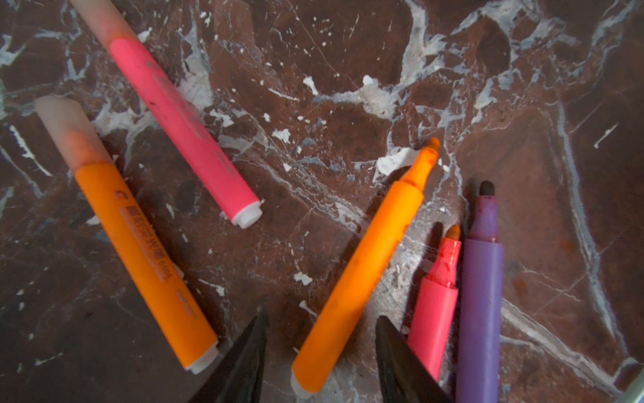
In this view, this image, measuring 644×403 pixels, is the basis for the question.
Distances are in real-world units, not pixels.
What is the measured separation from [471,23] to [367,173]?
9.3 cm

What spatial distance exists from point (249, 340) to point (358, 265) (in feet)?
0.16

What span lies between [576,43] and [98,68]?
249 millimetres

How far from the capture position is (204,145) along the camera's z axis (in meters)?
0.10

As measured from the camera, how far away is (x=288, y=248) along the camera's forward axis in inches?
4.43

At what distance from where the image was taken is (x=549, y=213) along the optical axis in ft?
0.37

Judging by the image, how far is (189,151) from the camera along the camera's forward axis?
0.333ft

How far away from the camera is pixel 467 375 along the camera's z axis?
101mm

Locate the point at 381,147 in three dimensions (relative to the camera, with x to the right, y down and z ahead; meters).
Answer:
(0.031, -0.025, 0.115)

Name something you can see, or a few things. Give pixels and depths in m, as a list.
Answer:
- uncapped orange marker pen (368, 251): 0.099 m
- uncapped purple marker pen (481, 299): 0.099 m
- capped orange marker pen (139, 251): 0.099 m
- capped red-pink marker pen (181, 119): 0.101 m
- translucent pinkish-tan pen cap (70, 132): 0.103 m
- uncapped red-pink marker pen (436, 306): 0.099 m

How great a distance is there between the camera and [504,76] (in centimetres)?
11.7

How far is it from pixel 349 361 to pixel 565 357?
0.11m

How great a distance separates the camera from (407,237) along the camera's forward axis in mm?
113

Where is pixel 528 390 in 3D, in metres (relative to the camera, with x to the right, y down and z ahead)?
(0.101, 0.086, 0.110)

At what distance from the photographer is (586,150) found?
0.12 meters
